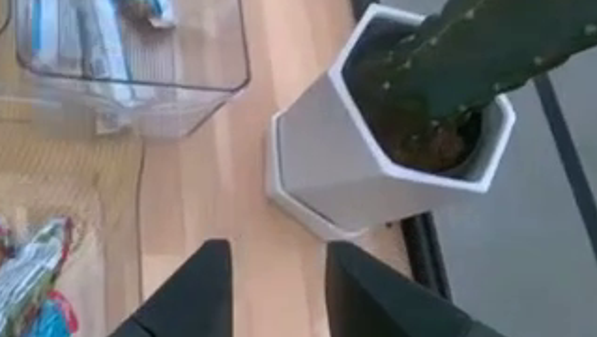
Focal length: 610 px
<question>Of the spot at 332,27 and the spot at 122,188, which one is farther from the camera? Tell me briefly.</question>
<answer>It would be the spot at 332,27.</answer>
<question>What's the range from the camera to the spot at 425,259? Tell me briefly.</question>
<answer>Roughly 20.5 inches.</answer>
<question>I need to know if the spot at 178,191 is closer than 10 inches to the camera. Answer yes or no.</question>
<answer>No.</answer>
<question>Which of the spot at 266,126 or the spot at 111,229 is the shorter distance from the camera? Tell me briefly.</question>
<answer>The spot at 111,229 is closer to the camera.</answer>
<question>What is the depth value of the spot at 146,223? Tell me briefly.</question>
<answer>Depth: 17.5 inches.</answer>
